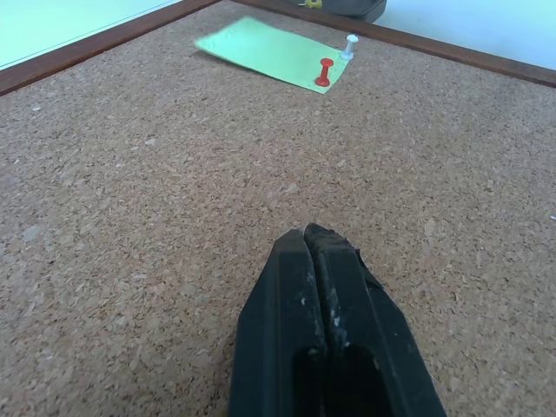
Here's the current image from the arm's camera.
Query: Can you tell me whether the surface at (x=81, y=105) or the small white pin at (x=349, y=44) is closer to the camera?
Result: The nearer one is the surface at (x=81, y=105).
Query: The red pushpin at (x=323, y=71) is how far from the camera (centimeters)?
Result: 17.6cm from the camera.
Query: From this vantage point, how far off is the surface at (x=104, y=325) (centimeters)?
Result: It's roughly 8.8cm from the lens.
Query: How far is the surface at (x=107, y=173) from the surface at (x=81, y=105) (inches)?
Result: They're about 2.0in apart.
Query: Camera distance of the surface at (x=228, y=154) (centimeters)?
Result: 13.3cm, roughly.
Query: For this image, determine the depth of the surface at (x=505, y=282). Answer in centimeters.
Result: About 10.1cm.
